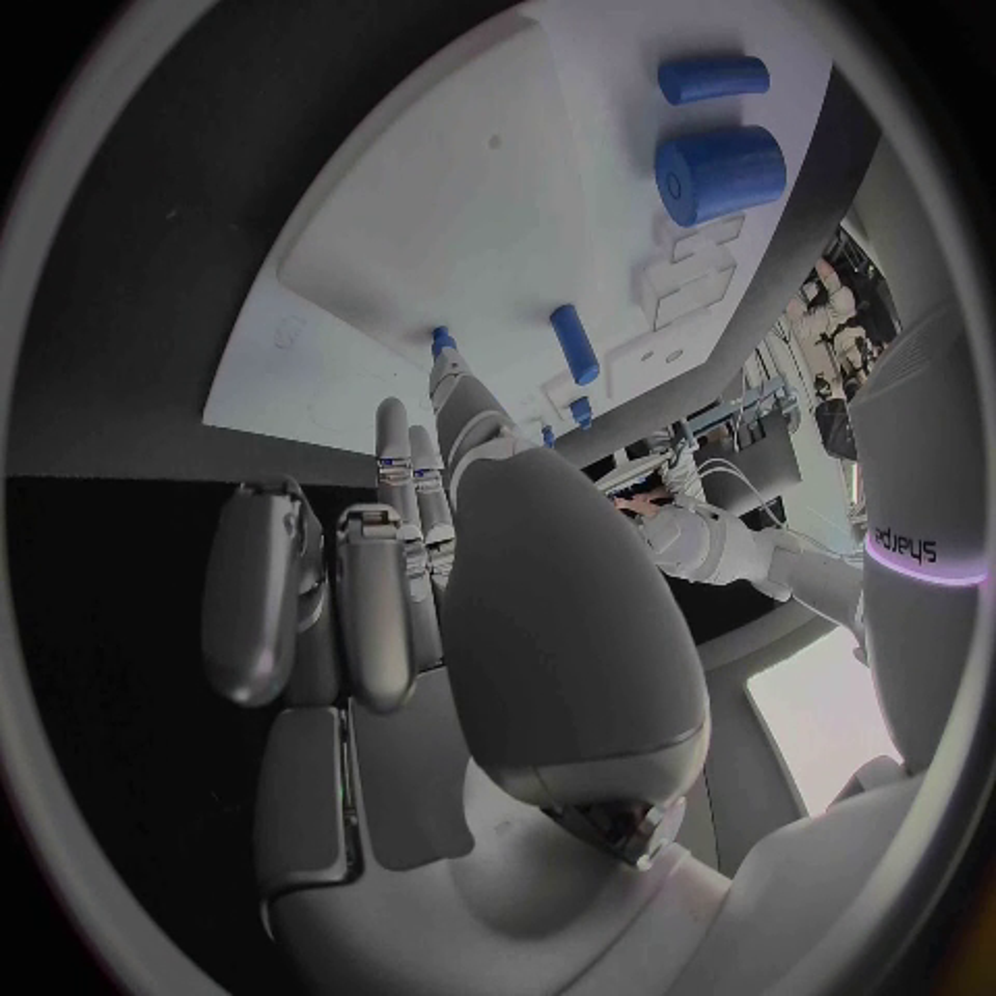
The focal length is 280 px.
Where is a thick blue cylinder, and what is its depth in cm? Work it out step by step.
Pixel: (579, 353)
Edge pixels: (560, 306), (590, 381)
Size in pixels = sqrt((590 - 560)^2 + (381 - 306)^2) = 81 px
Real size ≈ 4.2 cm
Distance = focal length * real size / size in pixels = 280 * 4.2 / 81 = 14.5 cm
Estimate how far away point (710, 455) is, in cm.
122.5
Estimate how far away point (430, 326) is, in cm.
13.5
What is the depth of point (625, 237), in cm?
12.2
